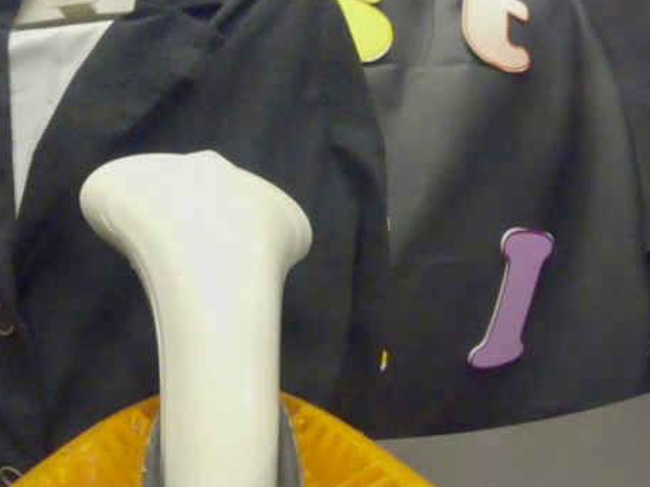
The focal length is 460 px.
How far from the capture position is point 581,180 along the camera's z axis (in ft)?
2.769

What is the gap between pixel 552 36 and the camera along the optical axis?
0.846m

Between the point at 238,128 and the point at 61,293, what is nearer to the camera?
the point at 61,293

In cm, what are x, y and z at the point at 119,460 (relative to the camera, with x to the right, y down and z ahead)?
(-4.7, 6.3, 9.4)

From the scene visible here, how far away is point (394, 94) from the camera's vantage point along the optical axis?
77.8 cm

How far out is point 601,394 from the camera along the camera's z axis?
32.42 inches

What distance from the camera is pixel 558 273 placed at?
33.51 inches

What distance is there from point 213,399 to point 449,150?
748mm

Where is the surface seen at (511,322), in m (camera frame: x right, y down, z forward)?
(0.364, 0.171, 0.831)

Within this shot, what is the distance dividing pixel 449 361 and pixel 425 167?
1.283 ft

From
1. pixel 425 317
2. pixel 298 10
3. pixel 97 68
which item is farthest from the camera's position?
pixel 425 317

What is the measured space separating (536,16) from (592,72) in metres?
0.188

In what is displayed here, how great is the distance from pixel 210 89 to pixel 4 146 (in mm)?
140

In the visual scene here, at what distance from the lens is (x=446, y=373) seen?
2.616 ft

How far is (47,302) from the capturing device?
0.733ft

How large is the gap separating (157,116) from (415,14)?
750mm

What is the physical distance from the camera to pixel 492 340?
0.822 meters

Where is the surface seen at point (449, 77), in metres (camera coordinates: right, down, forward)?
(0.244, -0.345, 0.792)

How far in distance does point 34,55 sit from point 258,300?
27.7 centimetres

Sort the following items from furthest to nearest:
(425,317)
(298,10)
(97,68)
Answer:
(425,317), (298,10), (97,68)

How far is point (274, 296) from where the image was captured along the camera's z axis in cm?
13.9

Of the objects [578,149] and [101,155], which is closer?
[101,155]

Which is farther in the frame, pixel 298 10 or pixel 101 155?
pixel 298 10
